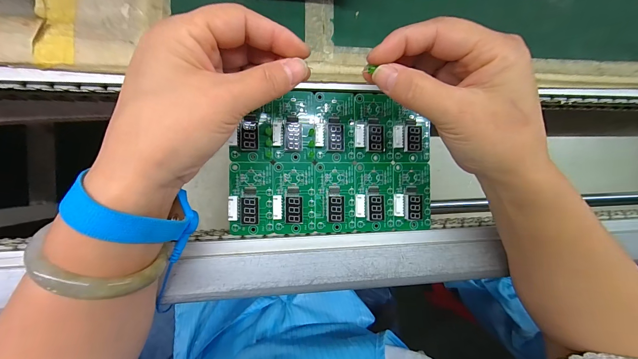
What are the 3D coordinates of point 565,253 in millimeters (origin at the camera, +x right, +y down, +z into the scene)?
(181, 54, 203)

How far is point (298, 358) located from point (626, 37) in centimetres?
45.4

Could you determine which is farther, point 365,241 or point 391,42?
point 365,241

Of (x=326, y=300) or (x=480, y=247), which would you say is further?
(x=326, y=300)

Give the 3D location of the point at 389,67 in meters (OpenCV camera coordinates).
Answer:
(0.042, -0.068, 0.167)

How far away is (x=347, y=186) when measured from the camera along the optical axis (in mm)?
252

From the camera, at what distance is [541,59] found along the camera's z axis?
270mm

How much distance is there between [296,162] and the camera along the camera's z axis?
24.5cm

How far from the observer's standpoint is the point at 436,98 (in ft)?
0.528

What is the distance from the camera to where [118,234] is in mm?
144

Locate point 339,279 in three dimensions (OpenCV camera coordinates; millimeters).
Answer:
(18, 86, 238)

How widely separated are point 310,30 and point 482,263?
26.2 cm

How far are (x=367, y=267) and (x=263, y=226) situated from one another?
98 mm

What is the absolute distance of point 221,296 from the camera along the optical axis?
8.94 inches

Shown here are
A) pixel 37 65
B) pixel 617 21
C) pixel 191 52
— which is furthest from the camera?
pixel 617 21

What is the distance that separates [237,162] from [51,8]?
17.6 centimetres

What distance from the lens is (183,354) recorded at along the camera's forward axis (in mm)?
380

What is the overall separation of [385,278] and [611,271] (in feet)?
0.527

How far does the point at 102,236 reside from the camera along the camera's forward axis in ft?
0.462

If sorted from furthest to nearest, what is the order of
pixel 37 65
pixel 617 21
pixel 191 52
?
pixel 617 21
pixel 37 65
pixel 191 52

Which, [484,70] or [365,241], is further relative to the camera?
[365,241]

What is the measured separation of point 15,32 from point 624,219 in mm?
588

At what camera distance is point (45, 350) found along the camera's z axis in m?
0.150
